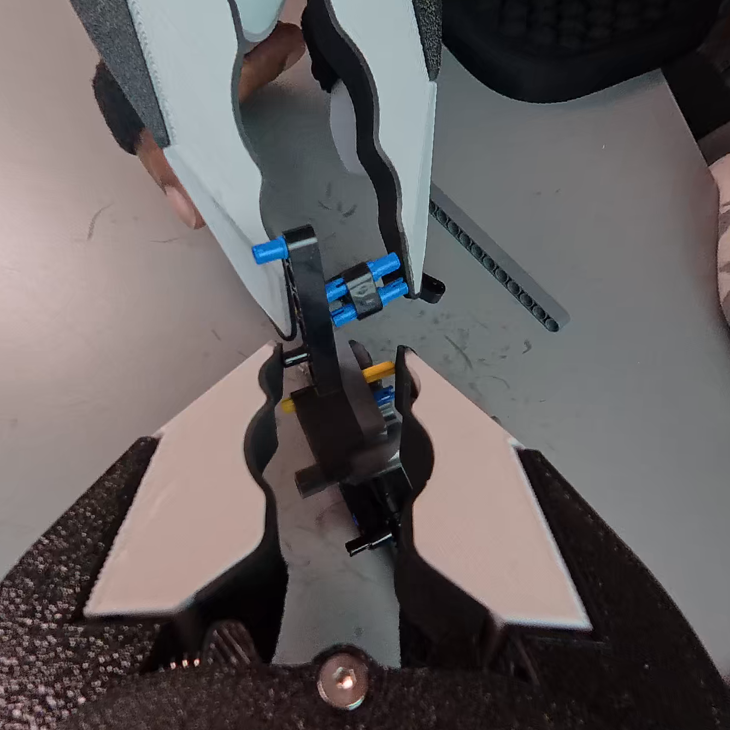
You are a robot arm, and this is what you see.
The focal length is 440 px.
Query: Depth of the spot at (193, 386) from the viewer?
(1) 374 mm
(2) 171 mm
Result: 2
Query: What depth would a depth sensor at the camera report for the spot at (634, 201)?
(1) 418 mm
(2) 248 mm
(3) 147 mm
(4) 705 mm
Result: 2
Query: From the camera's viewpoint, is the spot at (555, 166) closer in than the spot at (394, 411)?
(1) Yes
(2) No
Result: 2
